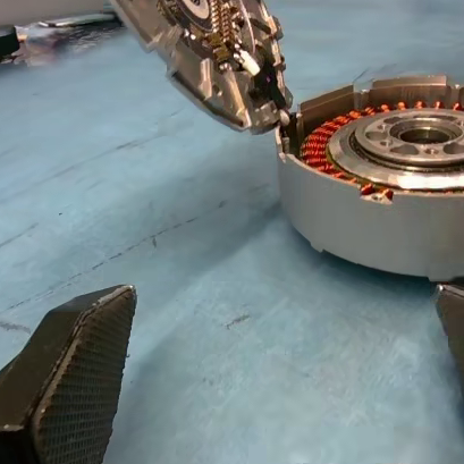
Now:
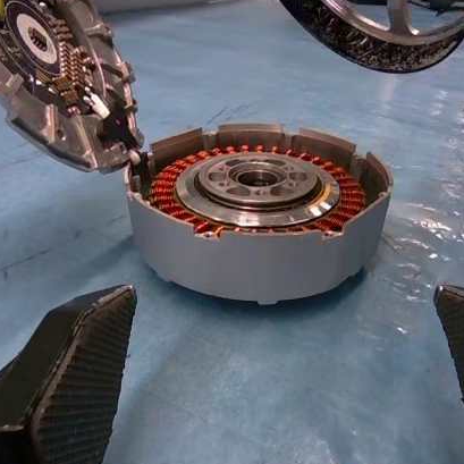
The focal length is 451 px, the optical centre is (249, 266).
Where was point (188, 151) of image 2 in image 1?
[337, 112]
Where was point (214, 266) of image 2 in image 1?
[381, 233]
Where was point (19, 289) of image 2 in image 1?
[168, 257]
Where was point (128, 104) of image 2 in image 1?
[277, 62]
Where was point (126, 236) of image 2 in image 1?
[270, 204]
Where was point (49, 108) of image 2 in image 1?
[204, 63]
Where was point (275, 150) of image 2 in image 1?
[438, 105]
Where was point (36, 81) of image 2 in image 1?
[191, 35]
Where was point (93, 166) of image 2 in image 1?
[246, 124]
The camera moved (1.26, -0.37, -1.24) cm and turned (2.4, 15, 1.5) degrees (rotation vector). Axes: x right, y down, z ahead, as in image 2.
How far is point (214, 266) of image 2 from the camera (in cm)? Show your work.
Match in image 1: (381, 233)
Lens distortion: small
Without the rotation = (381, 233) rotated by (-2.4, -15, -1.5) degrees = (259, 251)
Disparity in x = 259 - 214 = 45 px
Pixels from centre = 259 - 249 = 10 px
Depth = (focal length * move right - pixels from centre * move ahead) / disparity = (451 * 1.26 - 10 * (-1.24)) / 45 = (568.26 - (-12.4)) / 45 = 580.66 / 45 = 12.9 cm
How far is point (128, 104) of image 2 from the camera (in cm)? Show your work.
Match in image 1: (277, 62)
Lens distortion: small
Without the rotation = (277, 62) rotated by (-2.4, -15, -1.5) degrees = (153, 82)
Disparity in x = 153 - 128 = 25 px
Pixels from centre = 153 - 249 = -96 px
Depth = (focal length * move right - pixels from centre * move ahead) / disparity = (451 * 1.26 - (-96) * (-1.24)) / 25 = (568.26 - 119.04) / 25 = 449.22 / 25 = 18.0 cm
